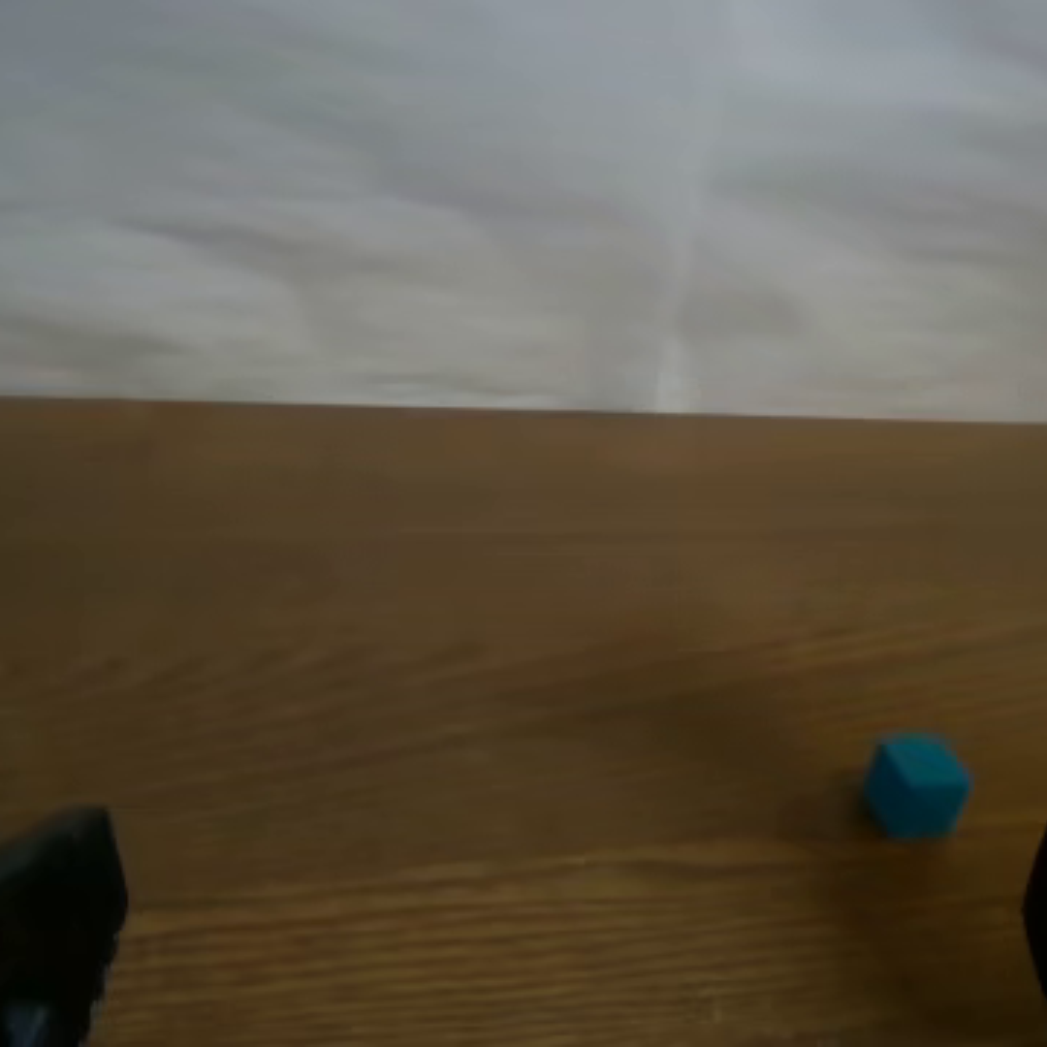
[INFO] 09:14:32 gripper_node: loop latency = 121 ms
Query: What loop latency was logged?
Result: The logged loop latency was 121 ms.
Query: Grasp planning: width of the blue cube at pixel (911, 783)? Tell me briefly.
Result: Just about 3.8 centimeters.
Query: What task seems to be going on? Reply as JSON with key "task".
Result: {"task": "reaching to pick up the blue cube"}
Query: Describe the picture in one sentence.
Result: A small teal-blue cube sits on a brown wood-grain surface in front of a wrinkled whitish sheet, with dark gripper fingers at the lower edges.
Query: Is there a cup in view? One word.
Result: No
